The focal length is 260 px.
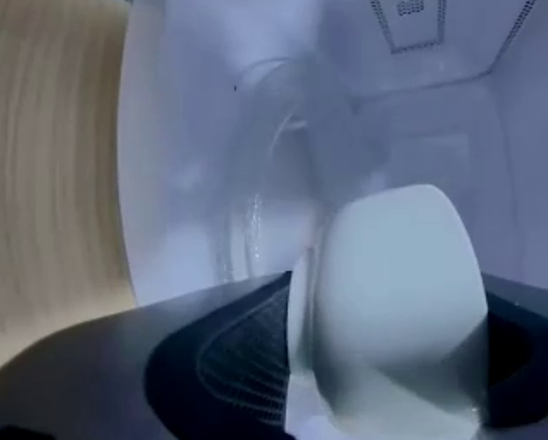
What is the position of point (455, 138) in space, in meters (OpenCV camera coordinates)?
(0.199, -0.083, 0.231)

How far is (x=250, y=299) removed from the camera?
0.285 feet

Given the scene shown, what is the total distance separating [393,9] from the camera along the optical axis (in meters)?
0.13

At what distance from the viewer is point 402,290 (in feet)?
0.22

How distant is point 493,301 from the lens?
58 mm

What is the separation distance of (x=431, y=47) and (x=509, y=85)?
89 millimetres

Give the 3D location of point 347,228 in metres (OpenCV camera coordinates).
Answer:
(0.021, 0.003, 0.077)

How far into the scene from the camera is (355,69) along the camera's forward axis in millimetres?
221

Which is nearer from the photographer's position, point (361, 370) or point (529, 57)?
point (361, 370)

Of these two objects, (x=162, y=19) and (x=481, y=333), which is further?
(x=162, y=19)

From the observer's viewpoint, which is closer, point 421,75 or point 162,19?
point 162,19

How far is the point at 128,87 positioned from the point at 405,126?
0.909 feet

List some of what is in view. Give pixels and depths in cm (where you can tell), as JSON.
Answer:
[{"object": "glass turntable", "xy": [261, 157]}, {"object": "small white bowl", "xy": [397, 276], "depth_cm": 6.8}]

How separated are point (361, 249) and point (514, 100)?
0.24 metres

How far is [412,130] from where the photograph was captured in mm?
257

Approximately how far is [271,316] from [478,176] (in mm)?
268

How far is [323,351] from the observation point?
0.08 meters

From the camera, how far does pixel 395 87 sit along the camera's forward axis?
243mm
